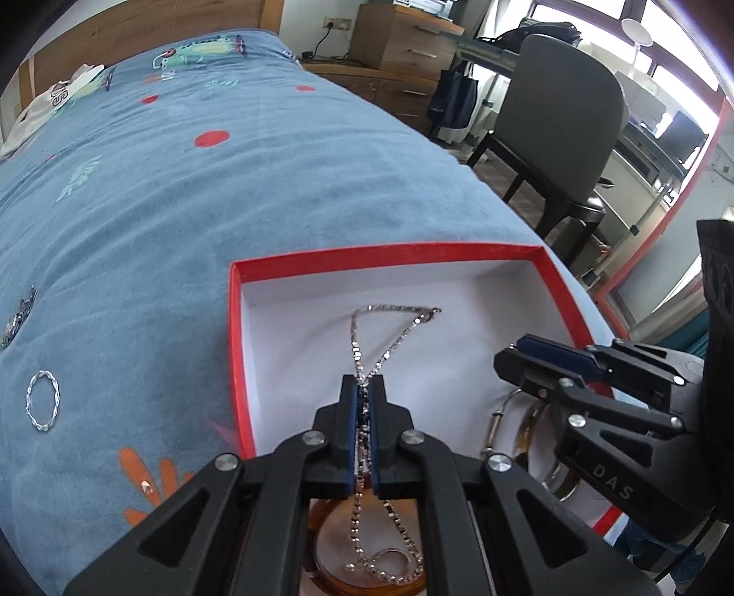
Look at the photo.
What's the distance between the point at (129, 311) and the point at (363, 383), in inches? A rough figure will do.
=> 6 inches
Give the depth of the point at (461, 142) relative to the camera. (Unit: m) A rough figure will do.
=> 1.48 meters
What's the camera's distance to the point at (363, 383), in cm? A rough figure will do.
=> 12 centimeters
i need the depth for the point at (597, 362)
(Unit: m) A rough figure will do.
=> 0.11 meters
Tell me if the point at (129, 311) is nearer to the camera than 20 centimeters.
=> yes
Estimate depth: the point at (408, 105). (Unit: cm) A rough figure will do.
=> 132 centimeters
